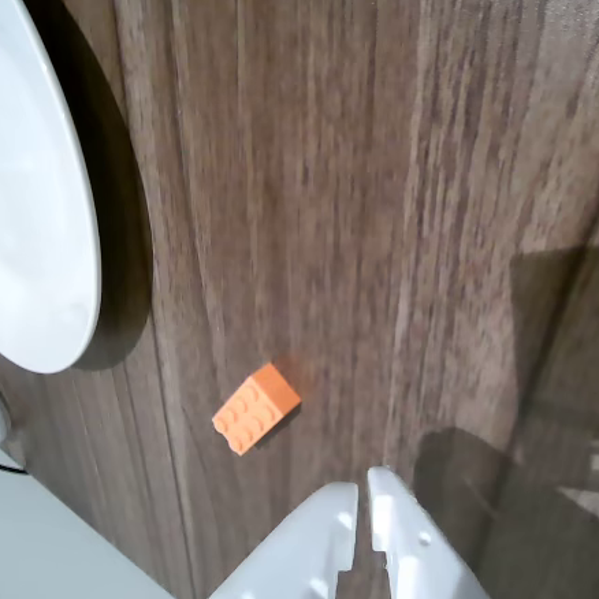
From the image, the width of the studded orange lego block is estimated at 1.5 cm.
